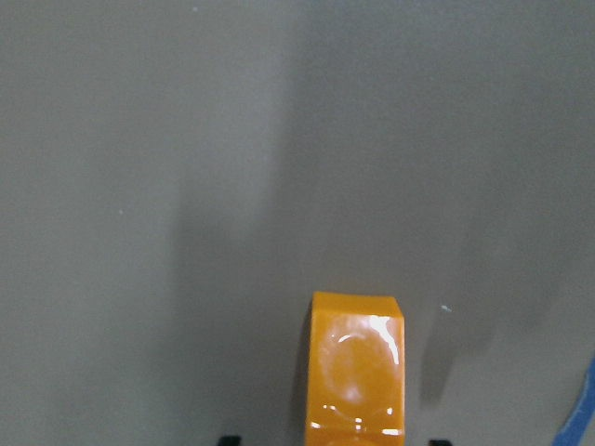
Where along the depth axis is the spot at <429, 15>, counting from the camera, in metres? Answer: Around 0.146 m.
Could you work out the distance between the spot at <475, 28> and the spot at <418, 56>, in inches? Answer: roughly 0.8 in
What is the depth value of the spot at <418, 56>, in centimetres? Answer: 14.9 cm.
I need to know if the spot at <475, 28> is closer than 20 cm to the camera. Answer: yes
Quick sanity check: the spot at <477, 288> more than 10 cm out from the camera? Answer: yes
